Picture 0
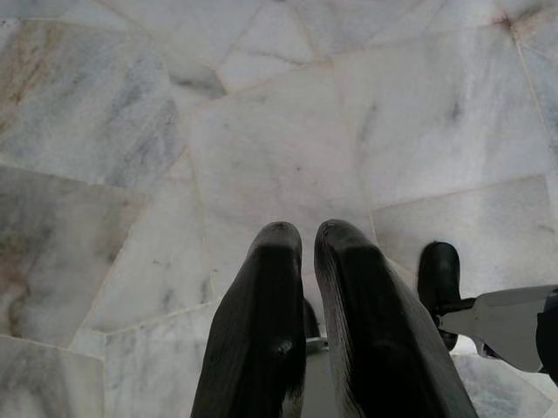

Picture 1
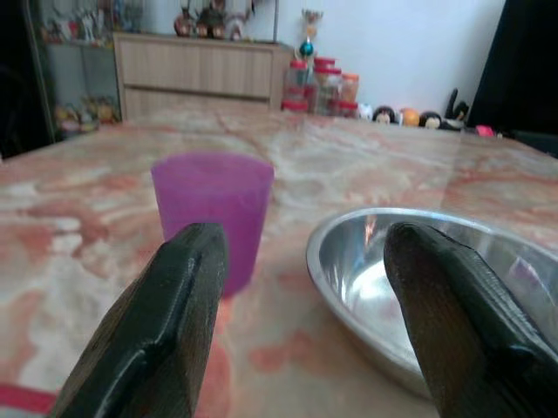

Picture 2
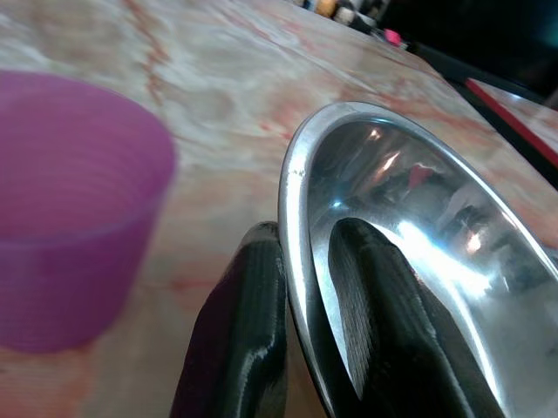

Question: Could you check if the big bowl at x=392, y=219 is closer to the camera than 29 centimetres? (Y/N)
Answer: Y.

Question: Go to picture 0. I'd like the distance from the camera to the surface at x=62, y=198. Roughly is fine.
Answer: 71 centimetres.

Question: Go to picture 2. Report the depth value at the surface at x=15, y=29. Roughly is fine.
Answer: 29 centimetres.

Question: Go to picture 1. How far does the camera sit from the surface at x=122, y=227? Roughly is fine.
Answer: 32 centimetres.

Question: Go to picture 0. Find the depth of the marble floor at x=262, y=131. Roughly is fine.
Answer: 71 centimetres.

